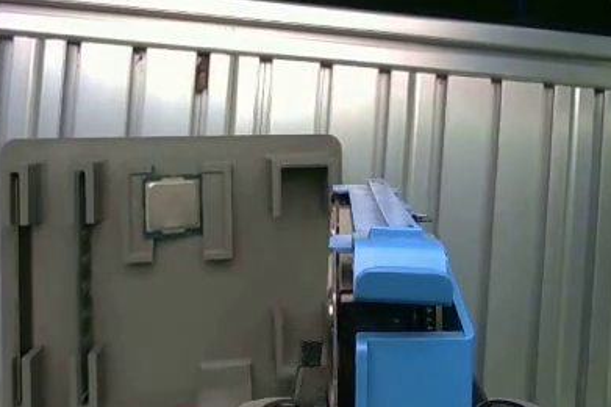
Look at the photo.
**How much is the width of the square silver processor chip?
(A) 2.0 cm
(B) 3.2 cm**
B

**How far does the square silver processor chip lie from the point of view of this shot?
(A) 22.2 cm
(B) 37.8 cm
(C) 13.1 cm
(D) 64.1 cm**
B

